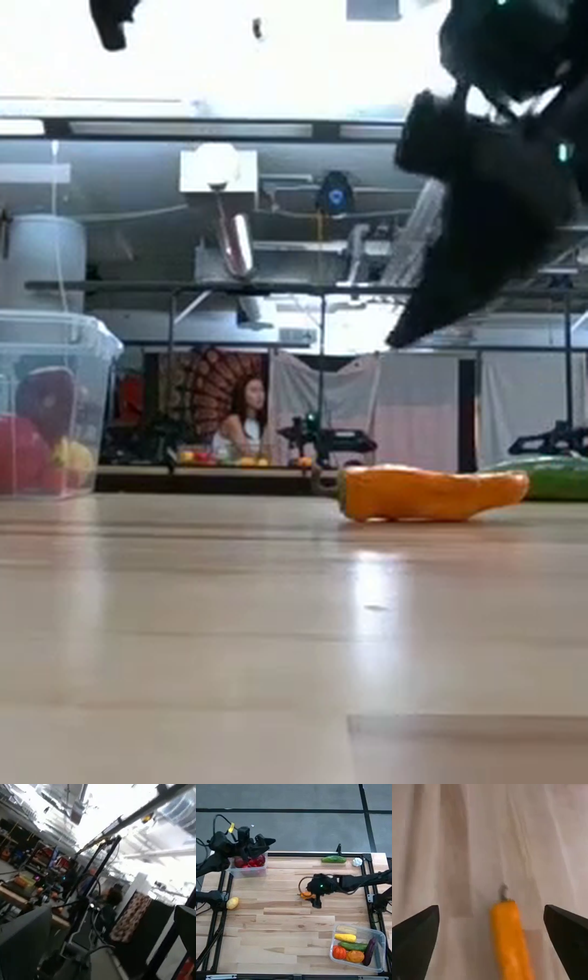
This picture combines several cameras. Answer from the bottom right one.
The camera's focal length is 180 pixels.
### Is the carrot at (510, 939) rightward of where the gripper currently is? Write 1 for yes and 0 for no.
1

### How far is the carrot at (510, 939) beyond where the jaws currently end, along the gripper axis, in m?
0.055

